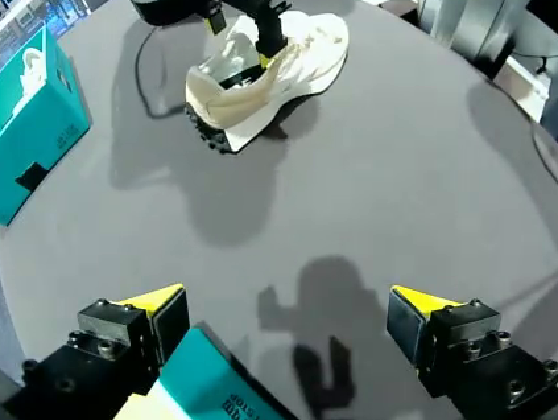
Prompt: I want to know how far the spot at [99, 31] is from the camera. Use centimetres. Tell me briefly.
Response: That's 55.3 cm.

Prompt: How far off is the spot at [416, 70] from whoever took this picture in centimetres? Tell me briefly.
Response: I'd say 38.2 cm.

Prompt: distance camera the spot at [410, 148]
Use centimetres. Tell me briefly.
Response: 33.8 cm, roughly.

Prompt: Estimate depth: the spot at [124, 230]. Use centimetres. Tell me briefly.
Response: I'd estimate 34.3 cm.

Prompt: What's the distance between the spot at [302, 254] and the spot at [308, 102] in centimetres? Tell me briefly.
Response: Roughly 21.5 cm in a straight line.

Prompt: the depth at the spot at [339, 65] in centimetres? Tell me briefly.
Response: Roughly 37.0 cm from the viewpoint.

